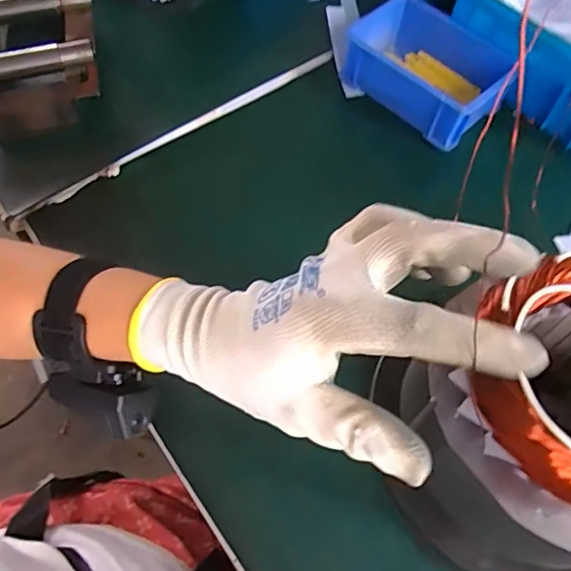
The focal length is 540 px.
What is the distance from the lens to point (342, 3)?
59.7 centimetres

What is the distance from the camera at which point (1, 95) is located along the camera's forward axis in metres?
0.48

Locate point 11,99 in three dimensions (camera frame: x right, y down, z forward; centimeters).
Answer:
(-25.5, -17.3, 48.0)

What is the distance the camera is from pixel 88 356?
29.4cm

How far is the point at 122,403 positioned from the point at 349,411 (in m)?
0.14

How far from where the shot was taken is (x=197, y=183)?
51.6 centimetres

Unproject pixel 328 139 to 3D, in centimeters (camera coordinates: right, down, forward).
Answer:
(4.0, -14.2, 52.5)

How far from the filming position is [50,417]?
1123mm

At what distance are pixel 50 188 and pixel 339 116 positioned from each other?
28.5cm

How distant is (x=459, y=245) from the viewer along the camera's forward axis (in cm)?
22.0

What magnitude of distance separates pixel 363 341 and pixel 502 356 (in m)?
0.05

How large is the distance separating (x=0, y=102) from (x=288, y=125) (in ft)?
0.89

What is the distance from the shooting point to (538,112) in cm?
52.5

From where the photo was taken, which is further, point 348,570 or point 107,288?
point 348,570

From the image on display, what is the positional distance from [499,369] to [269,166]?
1.188 feet

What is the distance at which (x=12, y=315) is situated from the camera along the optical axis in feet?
0.99

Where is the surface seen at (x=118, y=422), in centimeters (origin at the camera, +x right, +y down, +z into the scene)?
(-9.7, 7.9, 30.9)

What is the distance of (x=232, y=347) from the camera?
24.5cm

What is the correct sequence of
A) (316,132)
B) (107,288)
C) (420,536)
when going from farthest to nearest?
(316,132) > (420,536) > (107,288)

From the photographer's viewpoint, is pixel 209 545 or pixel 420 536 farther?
pixel 209 545

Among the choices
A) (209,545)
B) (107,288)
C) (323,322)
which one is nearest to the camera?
(323,322)
